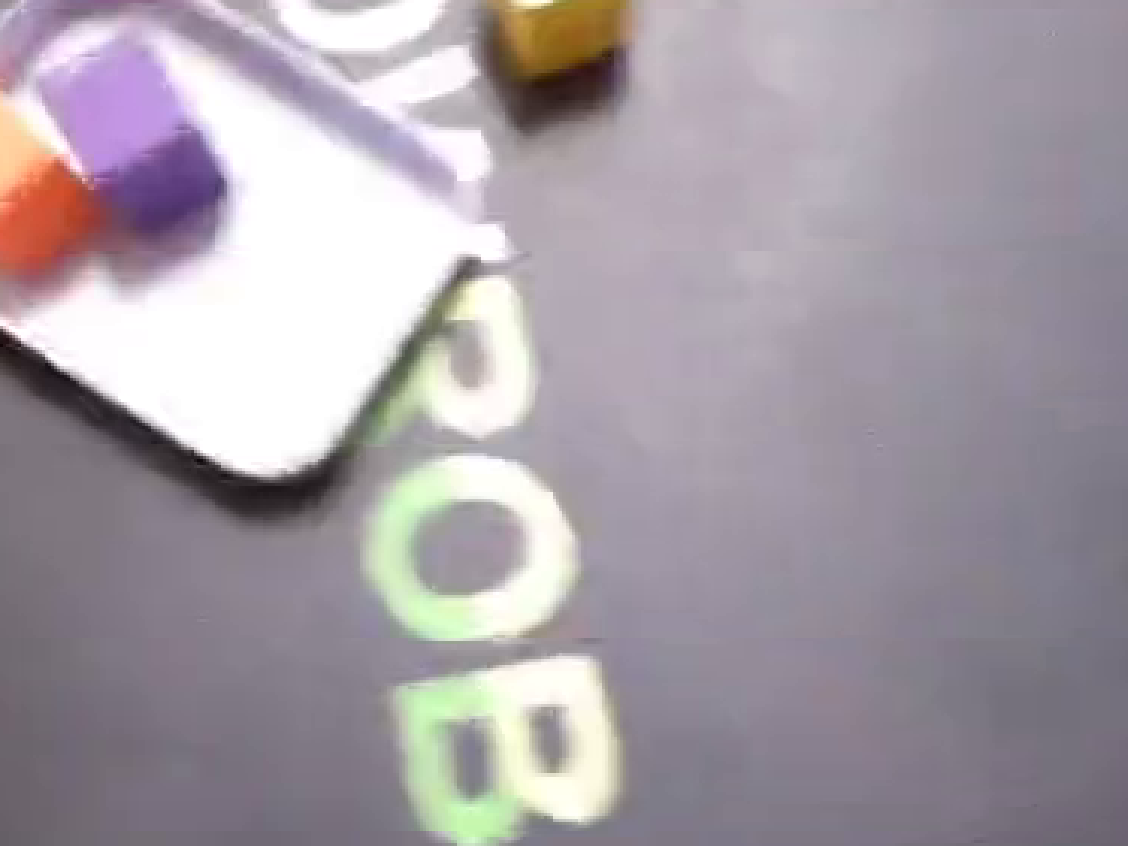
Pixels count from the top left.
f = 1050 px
The width across the purple block works out to 2.3 cm.
The distance from the camera to the purple block is 19.8 cm.
The distance from the camera to the shallow pale lavender-white rectangular tray comes out to 21.9 cm.
